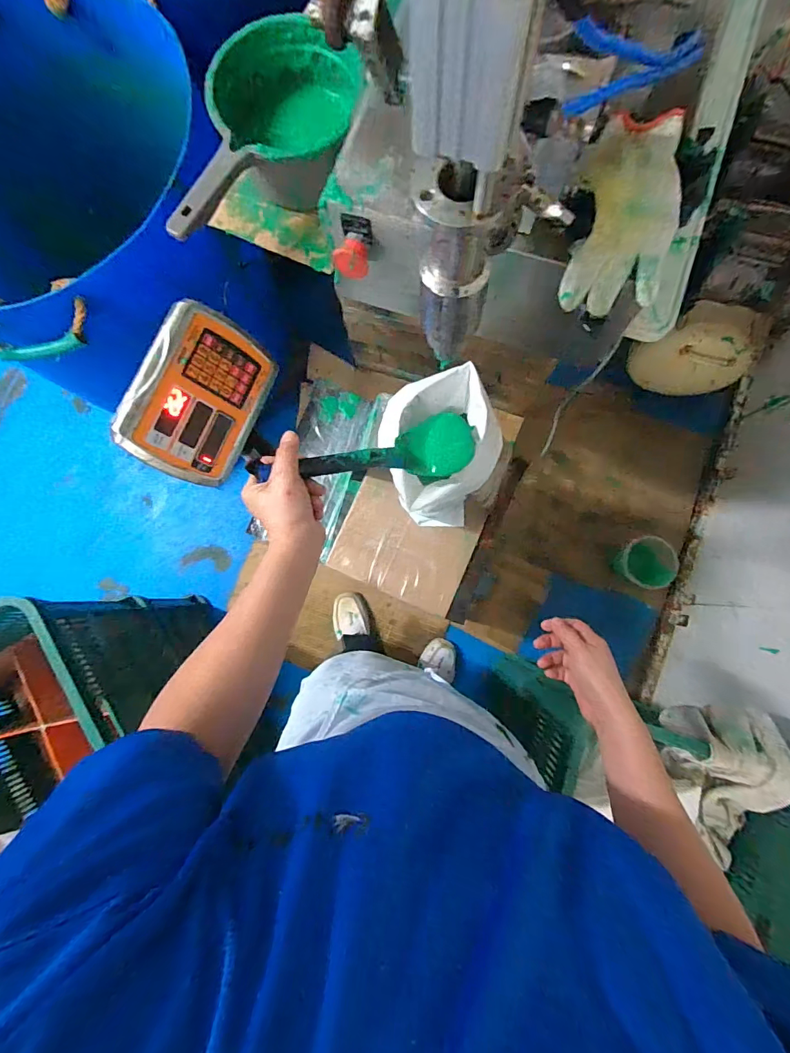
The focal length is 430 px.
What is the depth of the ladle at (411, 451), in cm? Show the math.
Edge pixels: (259, 480), (471, 427)
Physical size ≈ 24.4 cm
Apparent size = sqrt((471 - 259)^2 + (480 - 427)^2) = 219 px
Distance from the camera = focal length * physical size / apparent size = 430 * 24.4 / 219 = 47.9 cm
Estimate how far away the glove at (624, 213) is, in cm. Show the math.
Edge pixels: (628, 114), (596, 318)
Physical size ≈ 18.5 cm
Apparent size = sqrt((628 - 596)^2 + (318 - 114)^2) = 206 px
Distance from the camera = focal length * physical size / apparent size = 430 * 18.5 / 206 = 38.6 cm
